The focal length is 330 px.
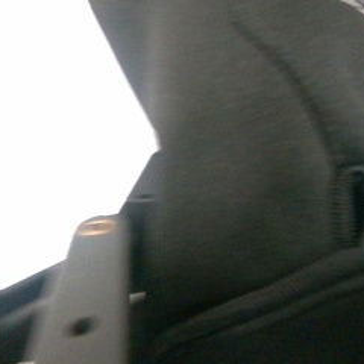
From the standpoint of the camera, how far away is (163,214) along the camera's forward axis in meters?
0.08

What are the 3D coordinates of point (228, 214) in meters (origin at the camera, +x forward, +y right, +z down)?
(0.079, 0.011, 0.008)

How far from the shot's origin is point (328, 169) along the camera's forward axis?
0.264 feet

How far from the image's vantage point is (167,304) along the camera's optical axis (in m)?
0.08

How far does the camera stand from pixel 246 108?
8.2 centimetres

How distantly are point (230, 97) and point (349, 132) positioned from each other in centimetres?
3.3

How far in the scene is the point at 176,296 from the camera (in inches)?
3.27

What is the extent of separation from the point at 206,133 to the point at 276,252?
35mm

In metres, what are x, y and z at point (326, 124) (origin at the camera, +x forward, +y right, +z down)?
(0.081, 0.038, -0.015)

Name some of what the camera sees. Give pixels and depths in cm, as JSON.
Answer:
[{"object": "black glove", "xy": [269, 152], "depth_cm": 8.1}]

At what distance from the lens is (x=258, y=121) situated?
0.08 metres

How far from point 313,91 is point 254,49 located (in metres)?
0.02

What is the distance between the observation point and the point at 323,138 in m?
0.08

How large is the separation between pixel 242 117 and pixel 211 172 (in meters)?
0.02

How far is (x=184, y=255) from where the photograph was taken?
0.08 meters
